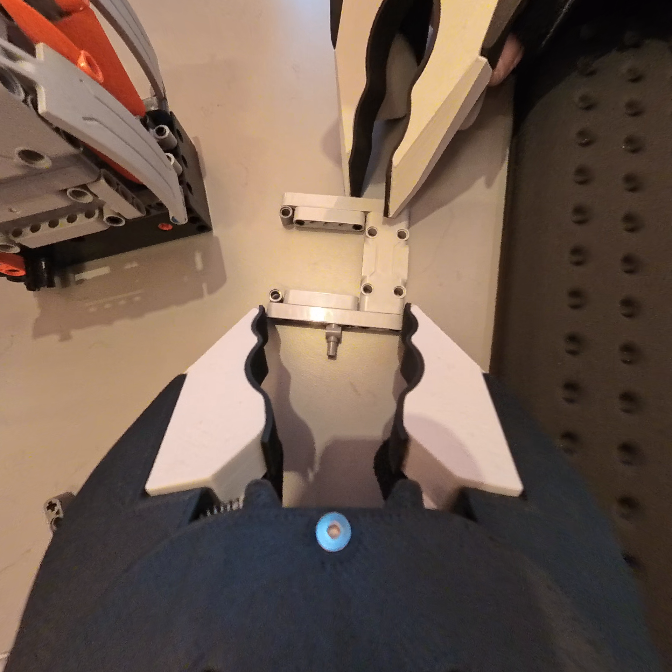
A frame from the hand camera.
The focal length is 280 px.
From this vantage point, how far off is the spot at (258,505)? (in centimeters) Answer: 6 centimeters
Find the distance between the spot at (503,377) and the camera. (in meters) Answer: 0.14 meters
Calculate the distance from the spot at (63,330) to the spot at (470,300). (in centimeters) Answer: 22 centimeters
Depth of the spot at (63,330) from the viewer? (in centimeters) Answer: 15 centimeters
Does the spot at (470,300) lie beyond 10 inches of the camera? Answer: nope
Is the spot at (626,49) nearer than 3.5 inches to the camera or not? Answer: nope
